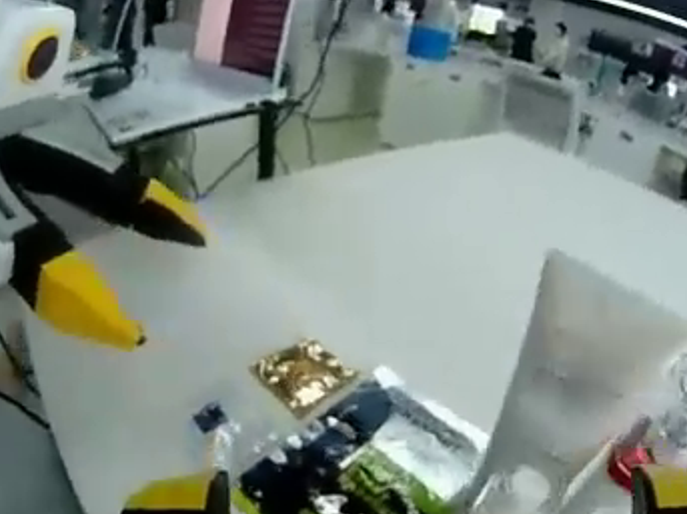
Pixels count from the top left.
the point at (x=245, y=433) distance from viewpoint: 28cm.
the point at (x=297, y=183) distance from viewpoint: 66cm.
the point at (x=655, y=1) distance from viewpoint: 339cm.
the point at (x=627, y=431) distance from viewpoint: 13cm.
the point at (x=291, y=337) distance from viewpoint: 37cm.
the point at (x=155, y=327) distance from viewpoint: 37cm.
